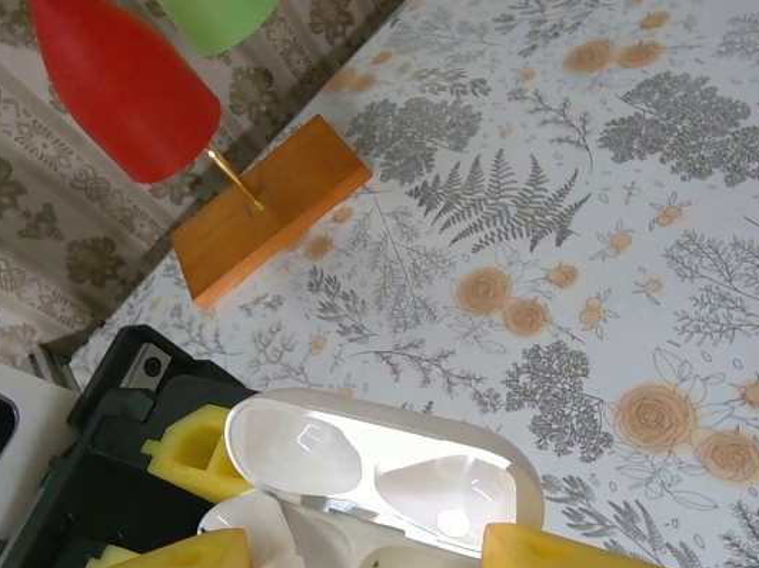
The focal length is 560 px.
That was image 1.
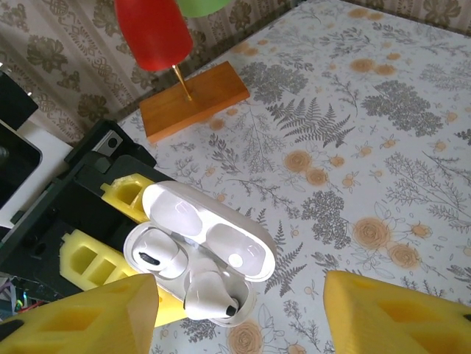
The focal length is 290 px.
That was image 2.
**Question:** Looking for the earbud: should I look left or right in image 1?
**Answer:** left

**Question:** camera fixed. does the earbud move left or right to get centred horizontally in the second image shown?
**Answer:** right

